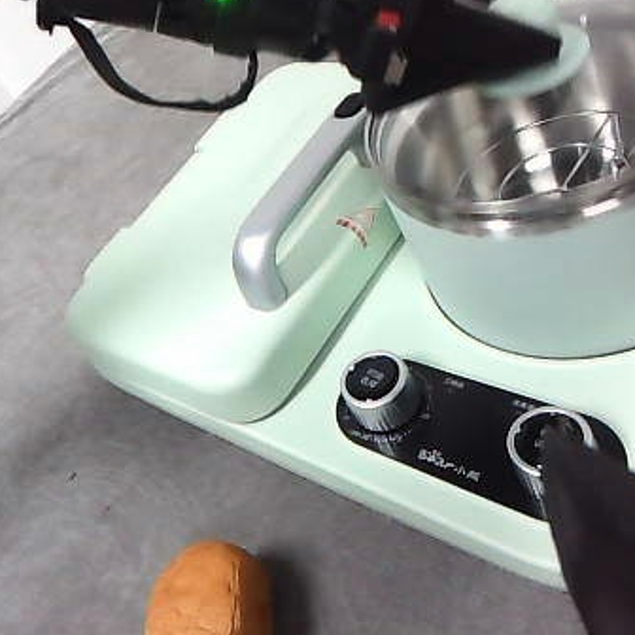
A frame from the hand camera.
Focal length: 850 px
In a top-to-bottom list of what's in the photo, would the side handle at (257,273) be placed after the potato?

No

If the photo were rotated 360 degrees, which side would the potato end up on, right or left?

Left

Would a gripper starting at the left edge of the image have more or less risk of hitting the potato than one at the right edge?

More

